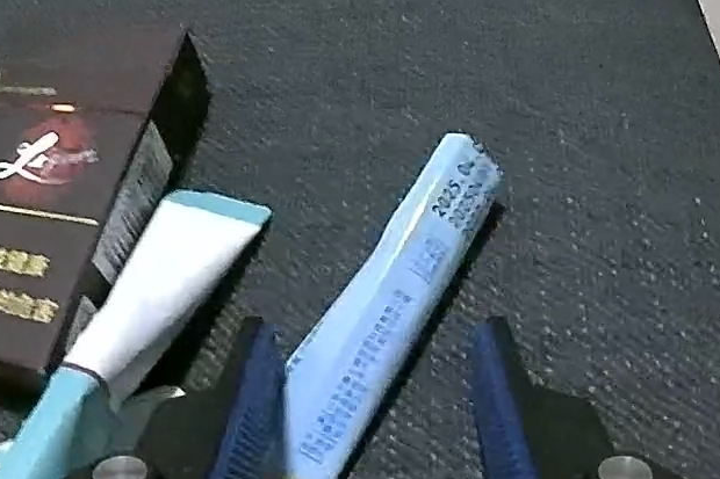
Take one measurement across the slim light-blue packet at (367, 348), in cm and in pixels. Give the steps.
Real span ≈ 1.6 cm
Opposite edges: (318, 321), (399, 367)
Span in the image = √((399 - 318)² + (367 - 321)²) = 93 px
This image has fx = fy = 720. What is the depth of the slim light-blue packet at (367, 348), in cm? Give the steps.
Distance from the camera = focal length · real span / span in the image = 720 · 1.6 / 93 = 12.4 cm
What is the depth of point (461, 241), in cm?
13.3
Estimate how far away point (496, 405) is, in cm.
9.5
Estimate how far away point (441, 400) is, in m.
0.12
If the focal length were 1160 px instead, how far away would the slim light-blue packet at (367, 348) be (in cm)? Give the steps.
Distance from the camera = focal length · real span / span in the image = 1160 · 1.6 / 93 = 20.0 cm
